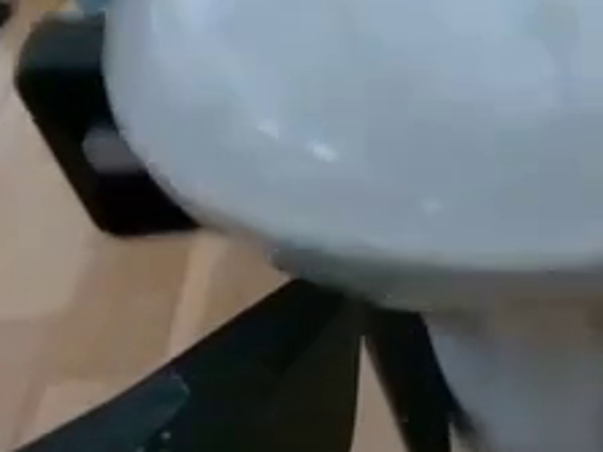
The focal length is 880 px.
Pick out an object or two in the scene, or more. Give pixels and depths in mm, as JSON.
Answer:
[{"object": "globe", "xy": [531, 23], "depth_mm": 77}]

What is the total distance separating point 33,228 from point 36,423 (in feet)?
0.360

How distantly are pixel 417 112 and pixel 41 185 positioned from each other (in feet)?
1.246

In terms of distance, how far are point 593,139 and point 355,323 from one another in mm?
40

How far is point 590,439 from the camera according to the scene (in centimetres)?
13.6

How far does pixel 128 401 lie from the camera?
7.3cm

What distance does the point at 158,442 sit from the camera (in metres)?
0.066

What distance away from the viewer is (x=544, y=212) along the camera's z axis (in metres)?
0.072

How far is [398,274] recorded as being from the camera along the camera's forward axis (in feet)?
0.254

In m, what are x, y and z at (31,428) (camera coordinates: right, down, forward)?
(-0.090, 0.068, 0.329)

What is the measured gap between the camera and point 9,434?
330mm

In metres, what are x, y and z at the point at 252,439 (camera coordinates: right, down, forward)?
(-0.003, 0.016, 0.069)

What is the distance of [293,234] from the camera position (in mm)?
80

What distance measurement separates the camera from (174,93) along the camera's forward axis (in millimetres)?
88

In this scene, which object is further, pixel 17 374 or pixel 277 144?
pixel 17 374

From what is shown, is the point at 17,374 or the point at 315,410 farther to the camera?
the point at 17,374

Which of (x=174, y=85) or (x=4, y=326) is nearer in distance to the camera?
(x=174, y=85)
